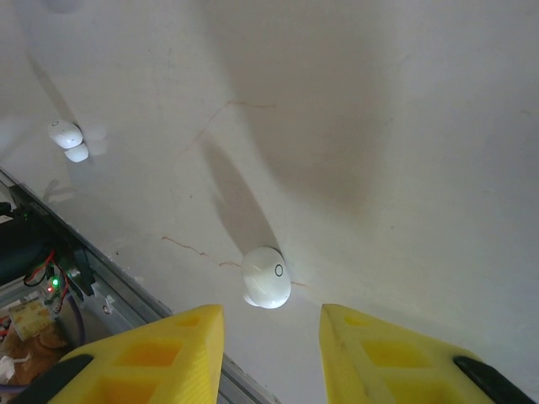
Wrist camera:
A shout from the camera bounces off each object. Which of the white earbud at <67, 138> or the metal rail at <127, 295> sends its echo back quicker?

the white earbud

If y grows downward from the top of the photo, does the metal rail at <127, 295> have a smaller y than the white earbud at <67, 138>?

no

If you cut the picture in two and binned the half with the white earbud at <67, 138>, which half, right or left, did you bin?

left

